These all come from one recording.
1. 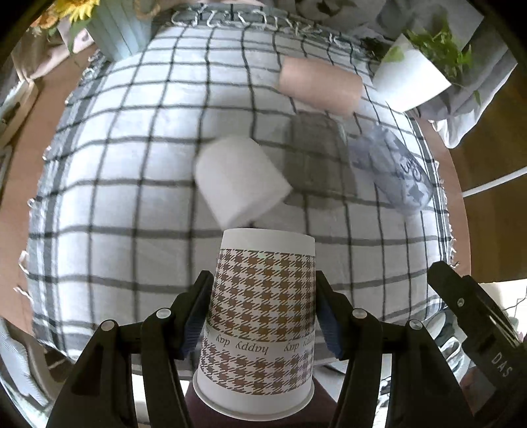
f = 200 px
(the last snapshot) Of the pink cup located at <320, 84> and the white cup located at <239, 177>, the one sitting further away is the pink cup.
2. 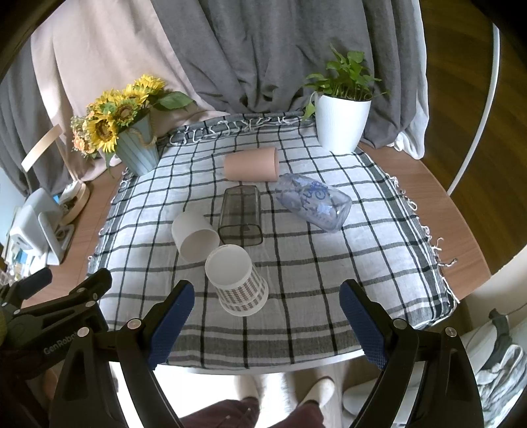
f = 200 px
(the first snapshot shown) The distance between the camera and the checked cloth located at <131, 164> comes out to 185mm.
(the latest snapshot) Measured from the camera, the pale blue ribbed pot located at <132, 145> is 415mm away.
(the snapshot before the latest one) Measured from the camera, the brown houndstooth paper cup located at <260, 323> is 77mm away.
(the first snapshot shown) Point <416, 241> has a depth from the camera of 255mm.
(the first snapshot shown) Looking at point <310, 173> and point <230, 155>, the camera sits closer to point <230, 155>.
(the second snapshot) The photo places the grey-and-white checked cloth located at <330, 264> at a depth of 304mm.
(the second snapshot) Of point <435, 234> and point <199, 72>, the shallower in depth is point <435, 234>.
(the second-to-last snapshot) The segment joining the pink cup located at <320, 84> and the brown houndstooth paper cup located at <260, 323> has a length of 265mm.
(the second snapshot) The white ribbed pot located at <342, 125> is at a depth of 409mm.
